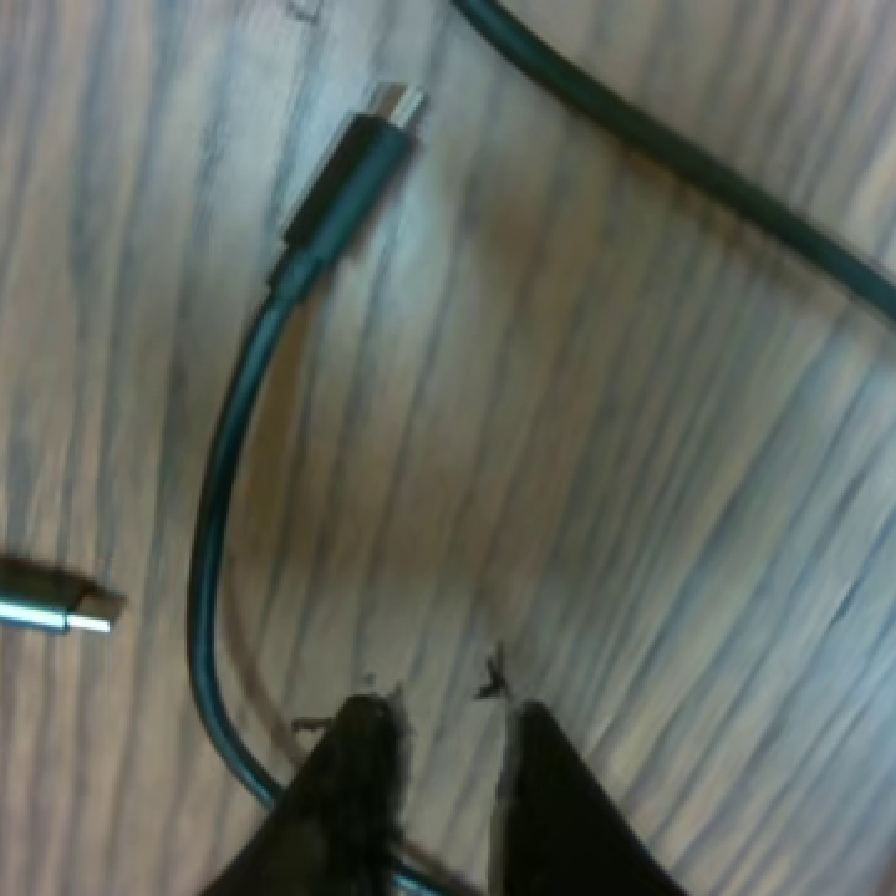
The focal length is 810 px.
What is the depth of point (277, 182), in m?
0.13
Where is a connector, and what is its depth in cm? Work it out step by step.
Location: (374, 148)
Edges: (307, 260), (412, 85)
Span in pixels = √((412 - 307)² + (260 - 85)²) = 204 px
Actual span ≈ 3.1 cm
Distance = focal length · actual span / span in pixels = 810 · 3.1 / 204 = 12.3 cm
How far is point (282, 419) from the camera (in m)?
0.14
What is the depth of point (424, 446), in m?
0.14
